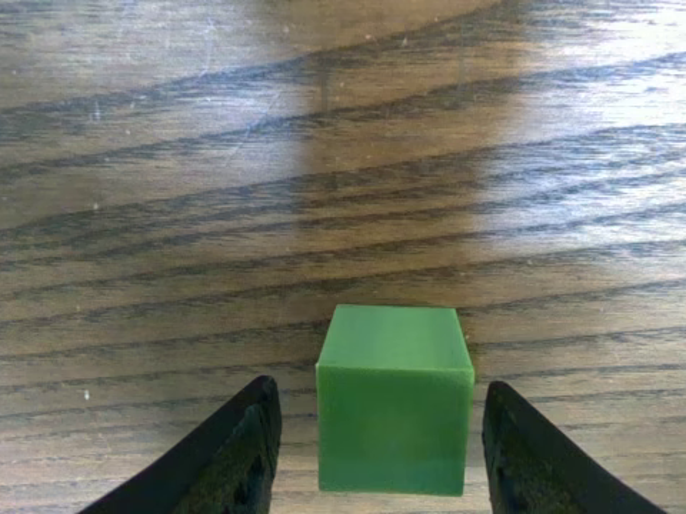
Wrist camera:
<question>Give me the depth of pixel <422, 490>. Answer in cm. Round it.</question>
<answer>7 cm.</answer>
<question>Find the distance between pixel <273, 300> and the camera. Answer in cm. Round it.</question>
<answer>10 cm.</answer>
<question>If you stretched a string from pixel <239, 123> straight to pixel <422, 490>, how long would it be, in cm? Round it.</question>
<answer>7 cm.</answer>
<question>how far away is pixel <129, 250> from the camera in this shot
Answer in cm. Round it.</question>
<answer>10 cm.</answer>
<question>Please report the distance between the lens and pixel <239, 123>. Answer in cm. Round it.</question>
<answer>9 cm.</answer>
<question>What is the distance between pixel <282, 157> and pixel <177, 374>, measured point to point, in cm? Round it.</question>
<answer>6 cm.</answer>
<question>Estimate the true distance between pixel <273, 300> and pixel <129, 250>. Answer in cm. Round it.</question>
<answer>3 cm.</answer>
